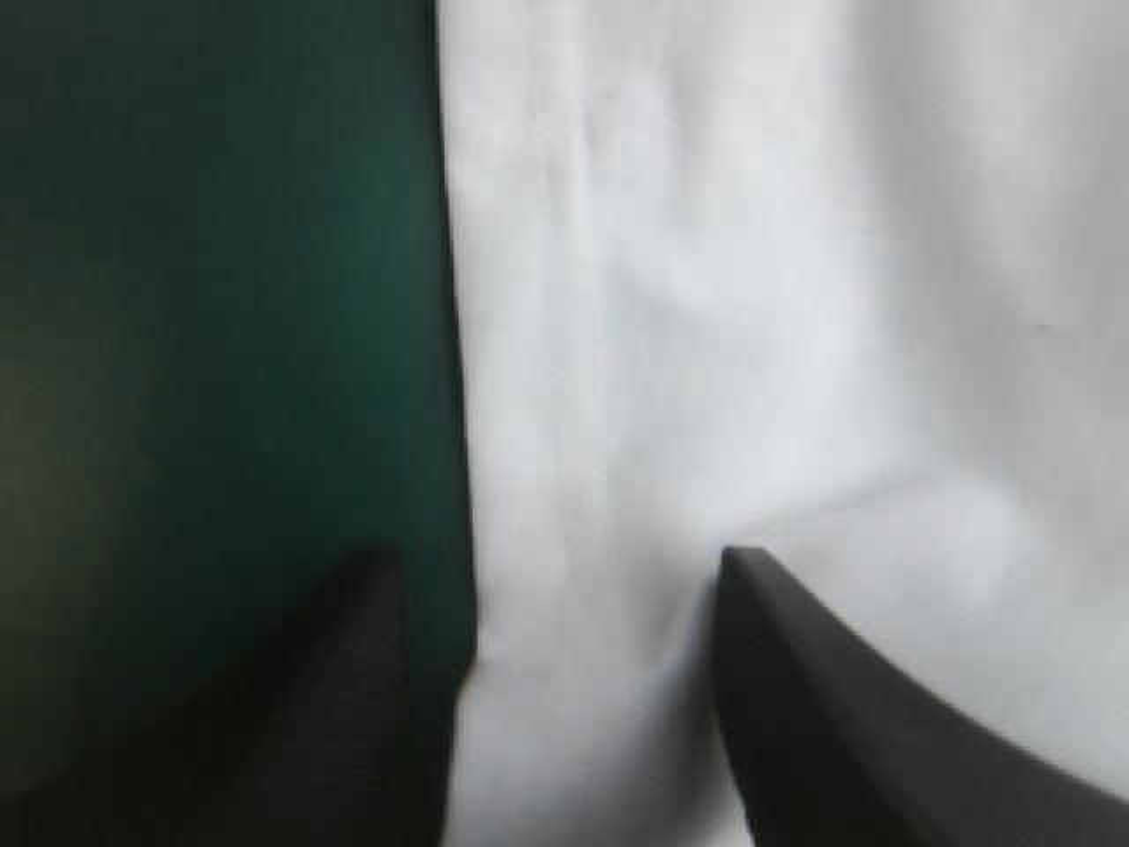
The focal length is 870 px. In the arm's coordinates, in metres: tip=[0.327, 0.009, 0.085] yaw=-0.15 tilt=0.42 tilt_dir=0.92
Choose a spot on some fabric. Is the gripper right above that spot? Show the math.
Fabric: at (794, 254)
Where the gripper would land: (567, 607)
Offset right in the picture ≈ 0.038 m
Offset up in the picture ≈ 0.049 m
Picture right, in the arm's axes = (cos(yaw), sin(yaw)) = (cos(-0.15), sin(-0.15)) = (0.989, -0.149)
Picture up, in the arm's axes = (-sin(yaw), cos(yaw)) = (0.149, 0.989)
Move = offset right * picture right + offset up * picture up = 0.038 * (0.989, -0.149) + 0.049 * (0.149, 0.989) = (0.045, 0.043) m
Target = tip + move = (0.327, 0.009) + (0.045, 0.043) = (0.372, 0.052) m
Length of the move = sqrt(0.045^2 + 0.043^2) = 0.062 m
Lined up (within 0.02 m)? 0.062 >= 0.02, so no
